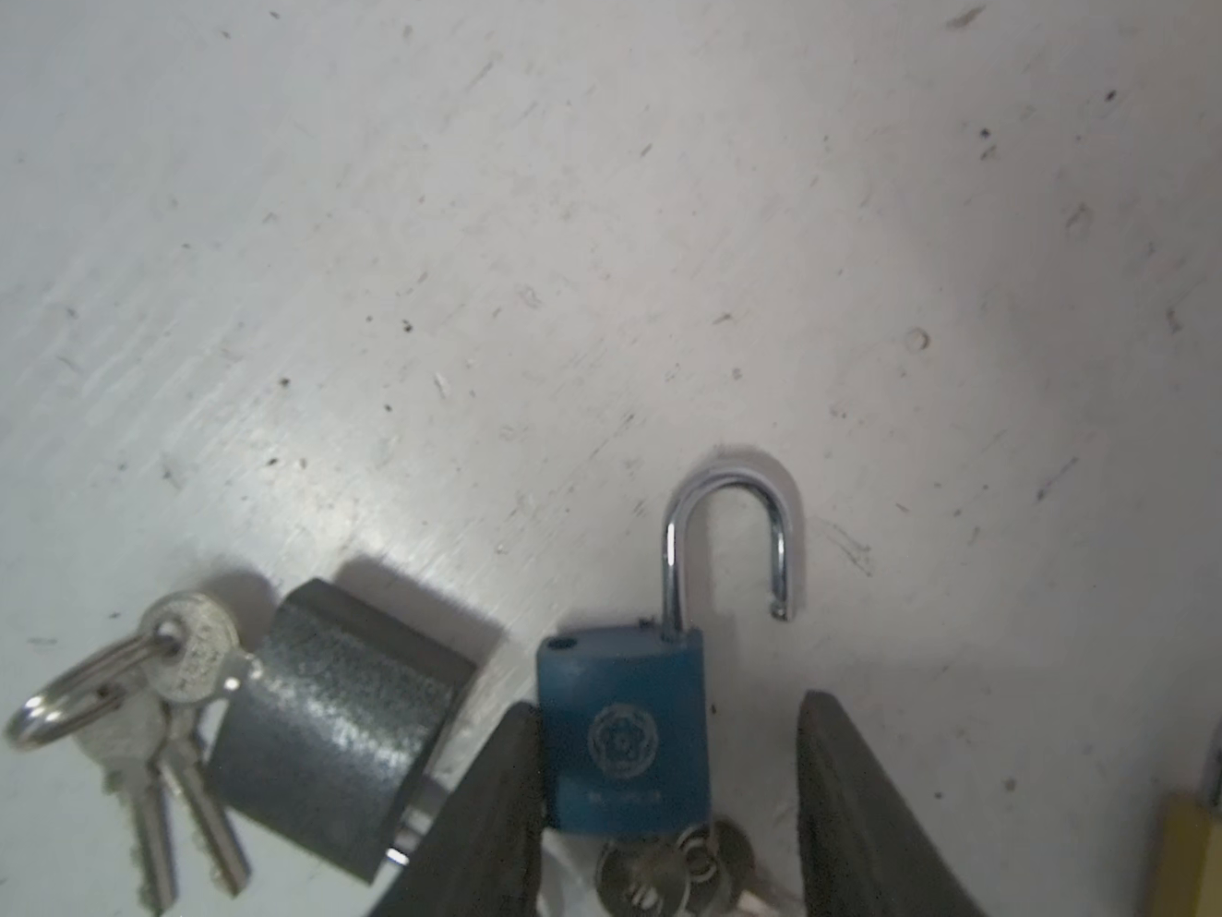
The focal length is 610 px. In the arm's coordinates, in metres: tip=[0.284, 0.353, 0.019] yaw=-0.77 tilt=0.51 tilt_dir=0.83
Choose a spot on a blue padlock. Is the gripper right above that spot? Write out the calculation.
Blue padlock: at (627, 730)
Where the gripper would land: (646, 749)
Error right in the image ≈ -0.003 m
Error up in the image ≈ 0.007 m
Image right, in the arm's axes = (cos(yaw), sin(yaw)) = (cos(-0.77), sin(-0.77)) = (0.718, -0.696)
Image up, in the arm's axes = (-sin(yaw), cos(yaw)) = (0.696, 0.718)
Move = error right × image right + error up × image up = -0.003 × (0.718, -0.696) + 0.007 × (0.696, 0.718) = (0.003, 0.007) m
New position = tip + move = (0.284, 0.353) + (0.003, 0.007) = (0.287, 0.360) m
Distance to move = √(0.003² + 0.007²) = 0.008 m
Lined up (within 0.02 m)? 0.008 < 0.02, so yes
